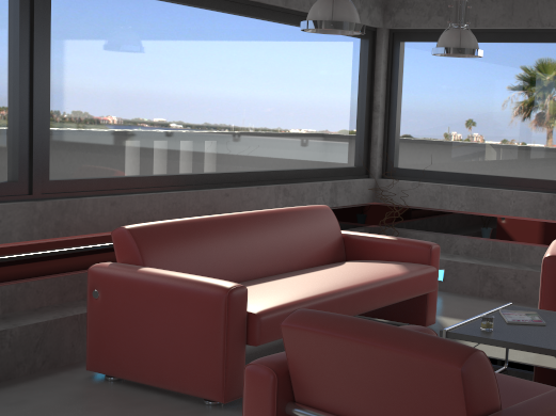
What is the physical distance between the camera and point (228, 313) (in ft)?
16.4

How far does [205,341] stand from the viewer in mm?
5069

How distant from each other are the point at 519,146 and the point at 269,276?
3.49 meters

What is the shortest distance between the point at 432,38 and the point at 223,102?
2.61 meters

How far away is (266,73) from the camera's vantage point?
8.06 metres

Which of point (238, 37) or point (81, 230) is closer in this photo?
point (81, 230)

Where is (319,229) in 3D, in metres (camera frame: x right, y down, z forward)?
(0.31, 0.16, 7.12)

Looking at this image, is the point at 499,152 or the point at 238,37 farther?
the point at 499,152

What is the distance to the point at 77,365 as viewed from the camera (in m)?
5.87

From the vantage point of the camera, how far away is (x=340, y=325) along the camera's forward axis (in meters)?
3.25

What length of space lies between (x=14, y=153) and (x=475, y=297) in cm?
437

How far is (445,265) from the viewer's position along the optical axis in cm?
867

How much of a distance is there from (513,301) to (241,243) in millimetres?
3128

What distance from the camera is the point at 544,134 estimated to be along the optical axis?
8.63 meters

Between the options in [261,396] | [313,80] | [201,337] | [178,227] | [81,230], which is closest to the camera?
[261,396]

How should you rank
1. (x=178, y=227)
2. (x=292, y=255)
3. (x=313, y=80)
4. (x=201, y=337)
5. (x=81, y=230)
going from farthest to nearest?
1. (x=313, y=80)
2. (x=292, y=255)
3. (x=81, y=230)
4. (x=178, y=227)
5. (x=201, y=337)

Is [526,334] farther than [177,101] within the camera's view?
No

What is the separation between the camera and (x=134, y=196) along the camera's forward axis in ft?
21.9

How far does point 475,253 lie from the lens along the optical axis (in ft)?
29.2

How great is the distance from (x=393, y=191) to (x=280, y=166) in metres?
1.54

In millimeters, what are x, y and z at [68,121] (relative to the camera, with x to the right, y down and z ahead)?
(-1355, -565, 6344)

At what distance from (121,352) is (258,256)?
53.2 inches

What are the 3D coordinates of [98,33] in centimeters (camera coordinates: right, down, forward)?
(-119, -116, 649)
